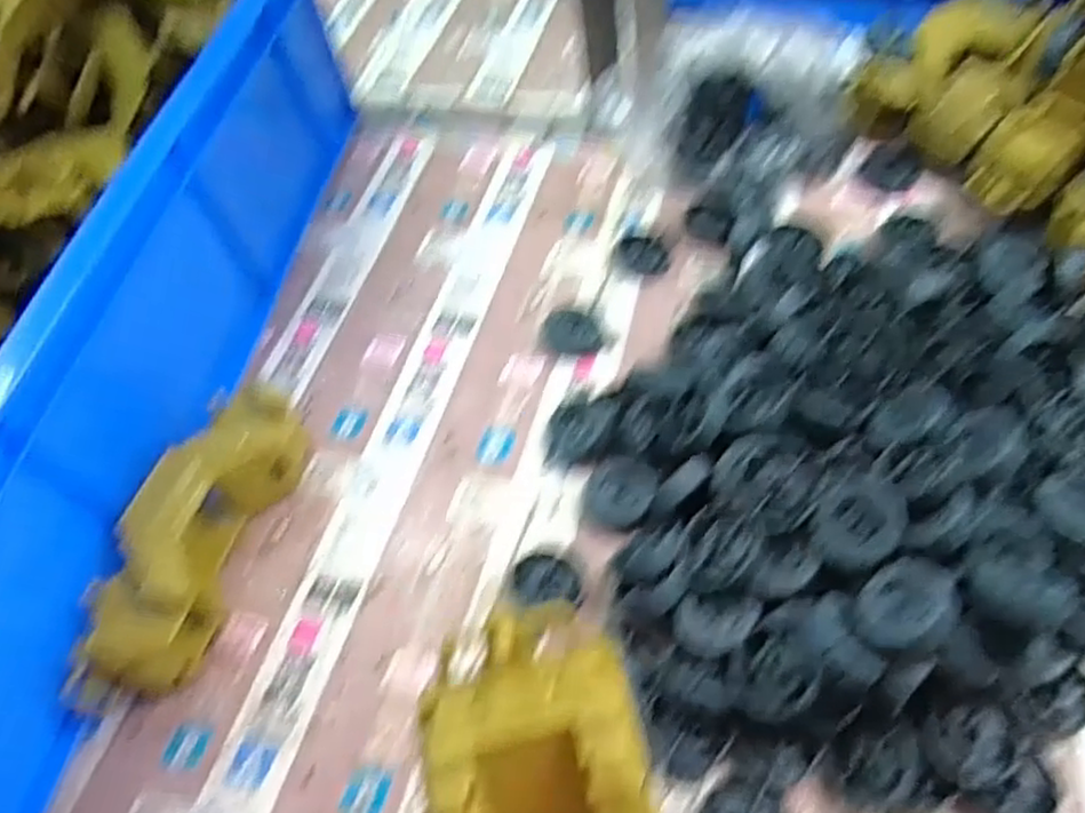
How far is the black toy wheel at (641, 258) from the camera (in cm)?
54.3
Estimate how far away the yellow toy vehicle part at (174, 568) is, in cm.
42.4
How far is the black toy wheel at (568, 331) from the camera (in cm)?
51.0
